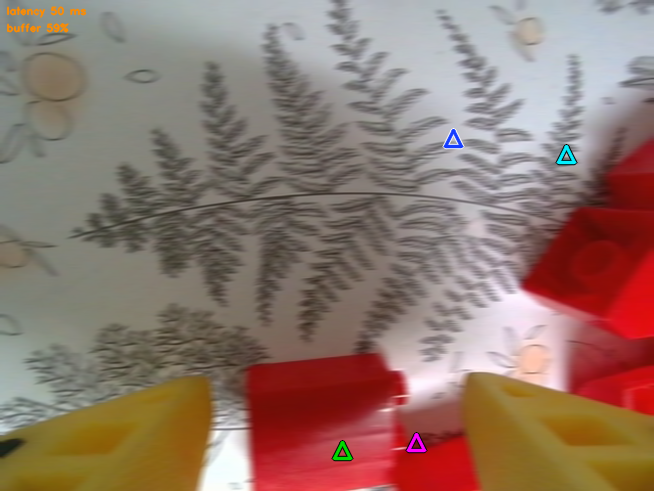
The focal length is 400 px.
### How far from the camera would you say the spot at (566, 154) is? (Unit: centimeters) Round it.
12

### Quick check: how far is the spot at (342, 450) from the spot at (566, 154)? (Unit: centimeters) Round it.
11

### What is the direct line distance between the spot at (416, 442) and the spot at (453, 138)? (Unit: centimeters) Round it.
9

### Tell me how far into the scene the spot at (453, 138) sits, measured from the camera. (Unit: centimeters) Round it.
11

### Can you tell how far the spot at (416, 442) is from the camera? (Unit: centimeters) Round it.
12

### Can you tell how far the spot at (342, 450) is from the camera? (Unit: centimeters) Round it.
10

